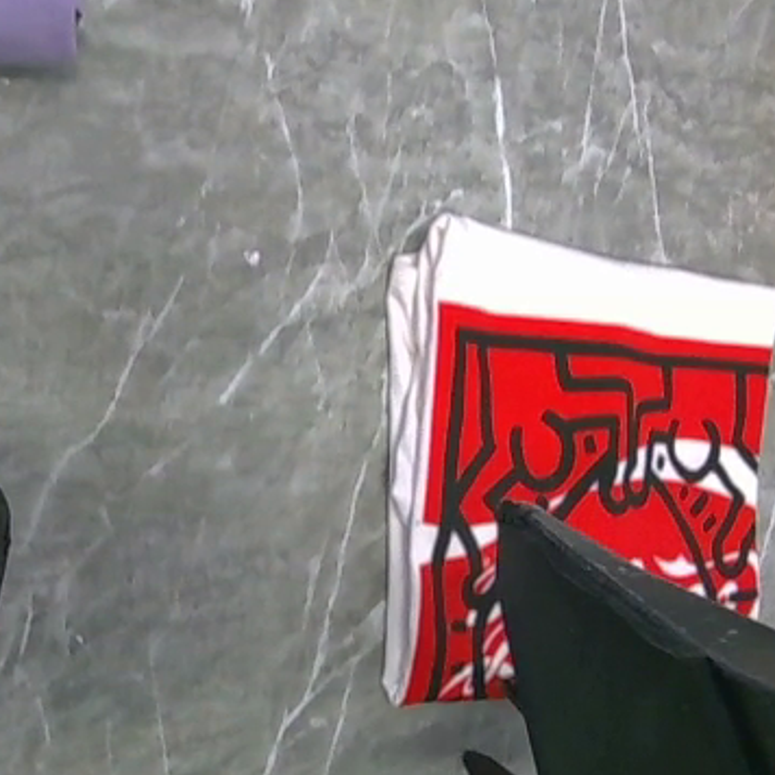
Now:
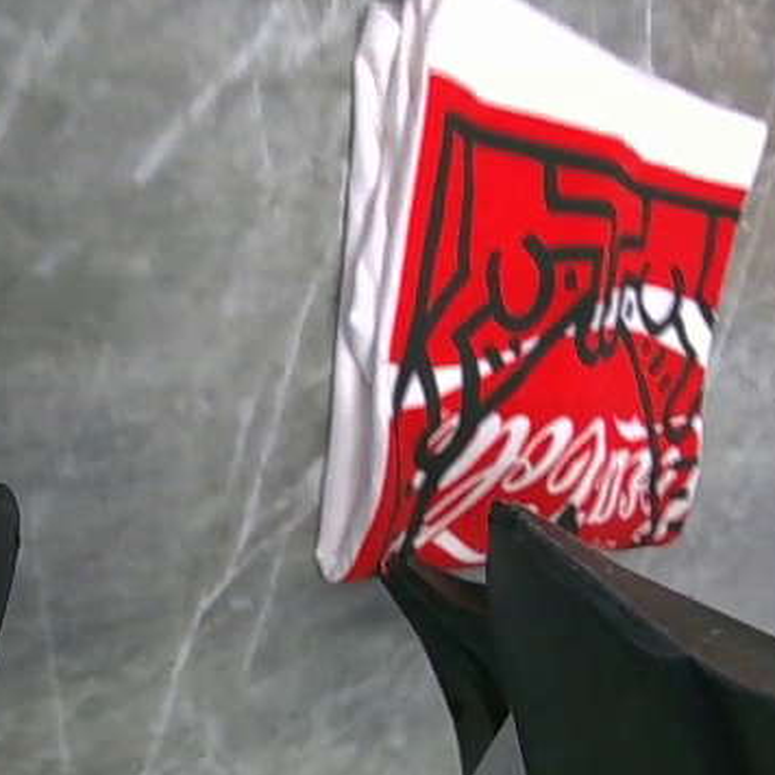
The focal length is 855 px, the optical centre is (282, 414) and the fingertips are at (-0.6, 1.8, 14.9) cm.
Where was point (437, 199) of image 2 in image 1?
[456, 393]
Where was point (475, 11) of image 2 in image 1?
[474, 252]
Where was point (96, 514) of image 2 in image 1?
[198, 649]
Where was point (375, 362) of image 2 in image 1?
[413, 524]
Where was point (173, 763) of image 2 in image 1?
out of view
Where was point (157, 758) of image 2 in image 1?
out of view
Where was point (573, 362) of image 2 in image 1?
[601, 512]
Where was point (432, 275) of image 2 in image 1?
[458, 452]
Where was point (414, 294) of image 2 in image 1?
[442, 469]
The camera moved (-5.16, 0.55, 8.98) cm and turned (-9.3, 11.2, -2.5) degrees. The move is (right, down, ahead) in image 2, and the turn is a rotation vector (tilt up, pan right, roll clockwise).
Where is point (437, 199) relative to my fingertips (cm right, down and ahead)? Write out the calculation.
Same point in image 1: (456, 393)
Lens distortion: small
Corrected for the turn = (456, 393) rotated by (9.3, -11.2, 2.5) degrees = (291, 258)
Shift in x = 291 - 437 = -146 px
Pixels from centre = 291 - 282 = 9 px
Depth = (focal length × move right - pixels from centre × move ahead) / shift = (855 × (-5.16) - 9 × 8.98) / (-146) = (-4411.8 - 80.82) / (-146) = -4492.62 / (-146) = 30.8 cm
Right of the camera = (x - centre x) × depth / focal length = (437 - 282) × 30.8 / 855 = 5.6 cm
Down from the camera = (y - centre y) × depth / focal length = (199 - 414) × 30.8 / 855 = -7.7 cm
Offset = (right, down, depth) - fingertips = (5.6, -7.7, 30.8) - (-0.6, 1.8, 14.9) = (6.2, -9.5, 15.9) cm
Would closing now pinch that exact spot? no
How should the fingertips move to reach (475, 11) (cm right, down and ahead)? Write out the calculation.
Same point in image 1: (474, 252)
Lens distortion: small
Corrected for the turn = (474, 252) rotated by (9.3, -11.2, 2.5) degrees = (318, 113)
Shift in x = 318 - 475 = -157 px
Pixels from centre = 318 - 282 = 36 px
Depth = (focal length × move right - pixels from centre × move ahead) / shift = (855 × (-5.16) - 36 × 8.98) / (-157) = (-4411.8 - 323.28) / (-157) = -4735.08 / (-157) = 30.2 cm
Right of the camera ≈ 6.9 cm
Down from the camera ≈ -14.3 cm
Offset = (right, down, depth) - fingertips = (6.9, -14.3, 30.2) - (-0.6, 1.8, 14.9) = (7.5, -16.1, 15.3) cm
Would closing now pinch that exact spot? no
